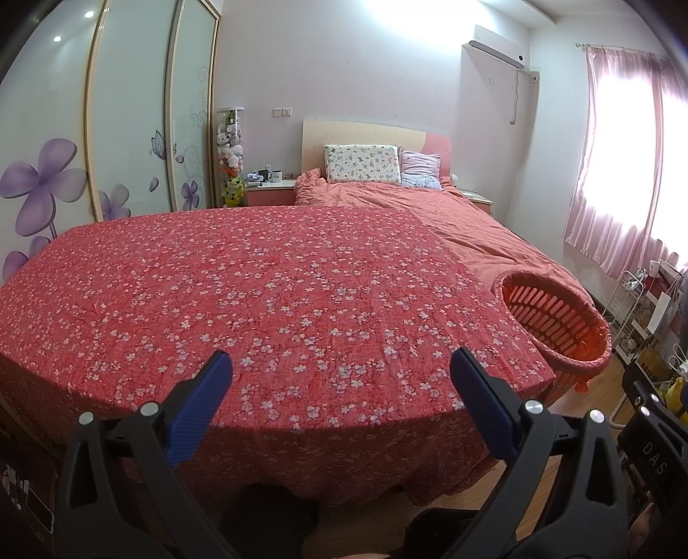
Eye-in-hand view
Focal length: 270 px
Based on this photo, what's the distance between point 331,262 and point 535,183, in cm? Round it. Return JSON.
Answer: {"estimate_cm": 317}
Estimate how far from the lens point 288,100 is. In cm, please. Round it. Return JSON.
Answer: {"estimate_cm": 194}
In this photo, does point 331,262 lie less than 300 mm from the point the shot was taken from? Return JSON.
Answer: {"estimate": false}
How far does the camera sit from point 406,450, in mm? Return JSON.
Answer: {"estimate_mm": 233}
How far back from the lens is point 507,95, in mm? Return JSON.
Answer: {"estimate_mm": 2044}
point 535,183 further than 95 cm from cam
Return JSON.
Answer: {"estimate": true}
